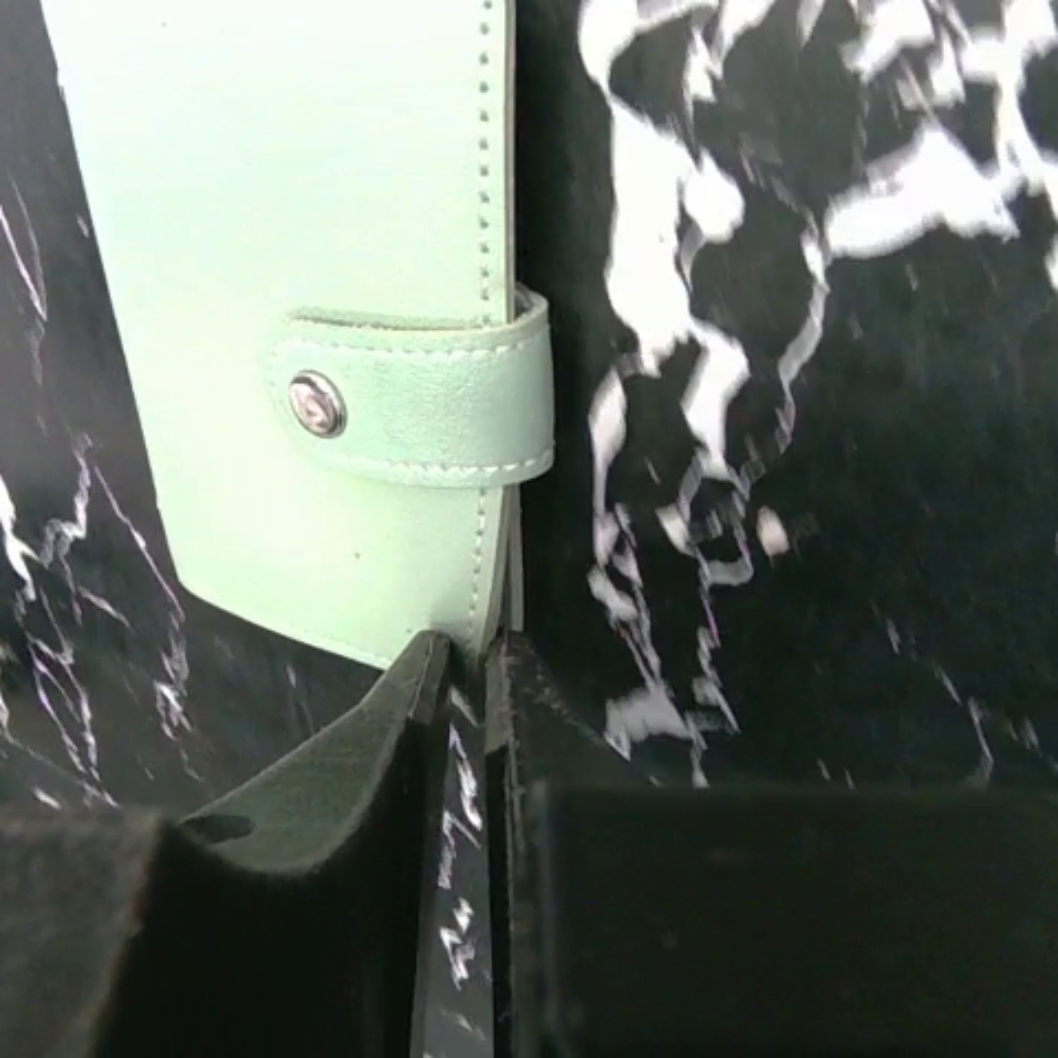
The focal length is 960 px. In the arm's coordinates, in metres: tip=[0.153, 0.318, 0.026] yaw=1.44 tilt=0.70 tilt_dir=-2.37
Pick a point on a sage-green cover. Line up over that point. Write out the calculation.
Sage-green cover: pixel (292, 126)
Where the gripper would land: (510, 616)
Error right in the picture ≈ -0.021 m
Error up in the picture ≈ 0.076 m
Picture right, in the arm's axes = (cos(yaw), sin(yaw)) = (cos(1.44), sin(1.44)) = (0.130, 0.991)
Picture up, in the arm's axes = (-sin(yaw), cos(yaw)) = (-0.991, 0.130)
Move = error right × picture right + error up × picture up = -0.021 × (0.130, 0.991) + 0.076 × (-0.991, 0.130) = (-0.078, -0.011) m
Target = tip + move = (0.153, 0.318) + (-0.078, -0.011) = (0.075, 0.307) m
Length of the move = √((-0.078)² + (-0.011)²) = 0.079 m
Already lined up (within 0.02 m)? 0.079 ≥ 0.02, so no
